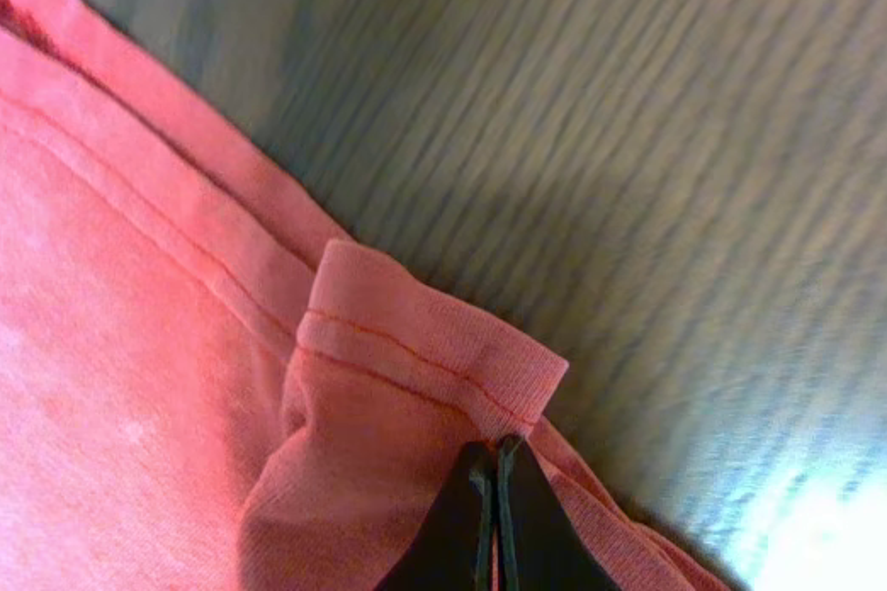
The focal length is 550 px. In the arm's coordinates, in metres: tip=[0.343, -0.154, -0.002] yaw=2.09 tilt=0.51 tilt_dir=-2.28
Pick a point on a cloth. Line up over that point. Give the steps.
Cloth: pixel (226, 389)
Going straight down, the gripper lands at: (499, 469)
Gap right in the picture ≈ -0.057 m
Gap up in the picture ≈ 0.013 m
Picture right, in the arm's axes = (cos(yaw), sin(yaw)) = (cos(2.09), sin(2.09)) = (-0.496, 0.868)
Picture up, in the arm's axes = (-sin(yaw), cos(yaw)) = (-0.868, -0.496)
Move = gap right × picture right + gap up × picture up = -0.057 × (-0.496, 0.868) + 0.013 × (-0.868, -0.496) = (0.017, -0.056) m
Goal = tip + move = (0.343, -0.154) + (0.017, -0.056) = (0.360, -0.210) m
Distance to move = √(0.017² + (-0.056)²) = 0.059 m
Already lined up (within 0.02 m)? 0.059 ≥ 0.02, so no
